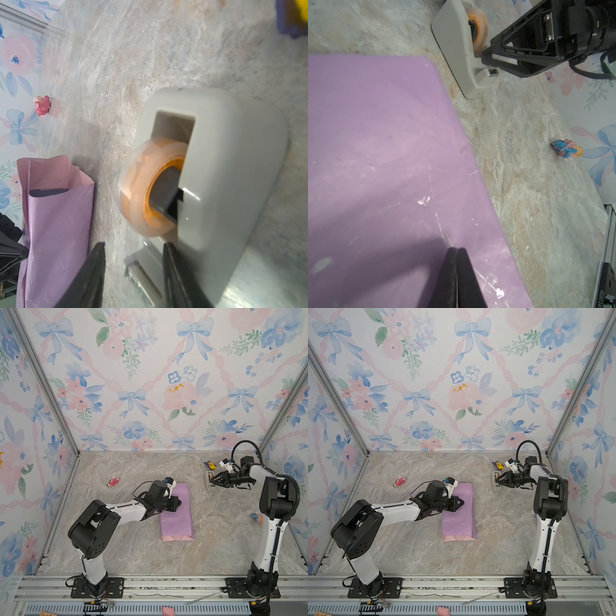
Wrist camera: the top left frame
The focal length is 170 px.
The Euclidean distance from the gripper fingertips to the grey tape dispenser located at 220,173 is six centimetres.
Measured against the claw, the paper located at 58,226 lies left.
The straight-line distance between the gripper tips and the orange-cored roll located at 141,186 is four centimetres.
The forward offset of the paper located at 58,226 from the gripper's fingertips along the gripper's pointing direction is nine centimetres.
